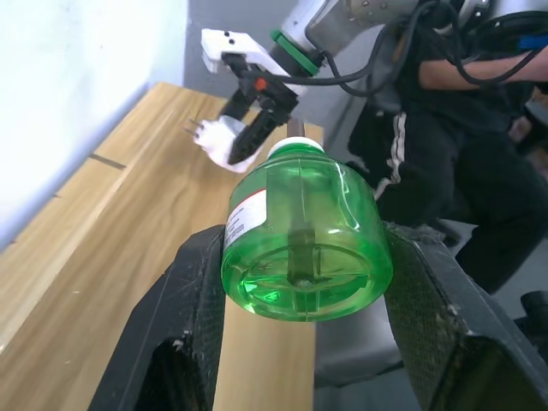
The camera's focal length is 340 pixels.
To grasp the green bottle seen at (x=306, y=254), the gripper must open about 39 mm.
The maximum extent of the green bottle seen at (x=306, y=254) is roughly 58 mm.
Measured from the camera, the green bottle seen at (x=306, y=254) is 78 mm away.
